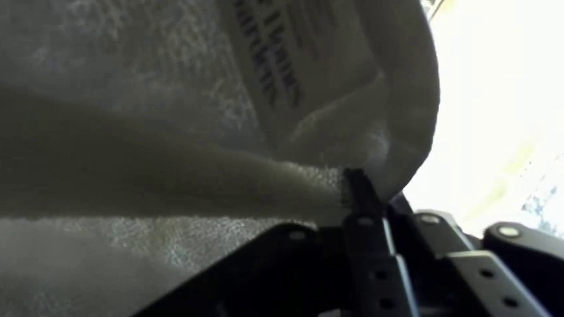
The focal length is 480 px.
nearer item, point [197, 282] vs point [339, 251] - Point [197, 282].
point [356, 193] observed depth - 6 inches.
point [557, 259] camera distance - 4 inches.
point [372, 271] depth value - 4 inches.
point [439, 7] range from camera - 56 inches.
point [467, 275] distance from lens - 4 inches.
